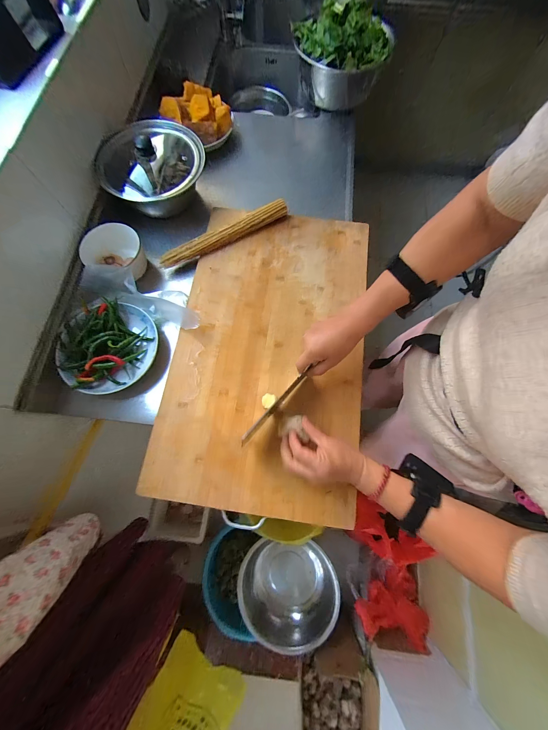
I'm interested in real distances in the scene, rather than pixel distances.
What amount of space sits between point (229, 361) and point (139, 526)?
1.798ft

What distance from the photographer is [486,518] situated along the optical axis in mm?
311

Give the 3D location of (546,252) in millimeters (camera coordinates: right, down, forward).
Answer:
(190, -78, 173)

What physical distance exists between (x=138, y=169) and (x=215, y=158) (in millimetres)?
198

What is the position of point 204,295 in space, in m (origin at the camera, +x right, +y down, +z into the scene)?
(-0.153, -0.152, 0.546)

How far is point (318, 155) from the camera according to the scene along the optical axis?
27.62 inches

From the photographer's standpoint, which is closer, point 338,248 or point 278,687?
point 338,248

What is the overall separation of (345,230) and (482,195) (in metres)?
0.350

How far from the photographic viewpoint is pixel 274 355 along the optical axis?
0.507 metres

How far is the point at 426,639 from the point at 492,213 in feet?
4.292

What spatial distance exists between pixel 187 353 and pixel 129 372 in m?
0.120

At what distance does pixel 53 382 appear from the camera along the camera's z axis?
492 mm

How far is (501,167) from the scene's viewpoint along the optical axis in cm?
23.9

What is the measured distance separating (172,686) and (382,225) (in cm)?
237.2

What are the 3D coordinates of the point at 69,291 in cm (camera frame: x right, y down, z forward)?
(-42.2, -15.1, 51.2)

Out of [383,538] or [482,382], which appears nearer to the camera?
[482,382]

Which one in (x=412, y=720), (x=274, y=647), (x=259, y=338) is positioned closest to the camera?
(x=259, y=338)

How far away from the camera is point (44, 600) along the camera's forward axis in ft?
1.118

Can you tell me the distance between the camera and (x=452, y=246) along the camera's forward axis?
0.986 ft

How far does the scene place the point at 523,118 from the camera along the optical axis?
132.0cm

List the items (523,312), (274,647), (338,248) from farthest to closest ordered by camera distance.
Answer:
(274,647)
(338,248)
(523,312)

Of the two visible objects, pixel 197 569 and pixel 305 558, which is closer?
pixel 305 558

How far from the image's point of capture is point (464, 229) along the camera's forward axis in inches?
11.33
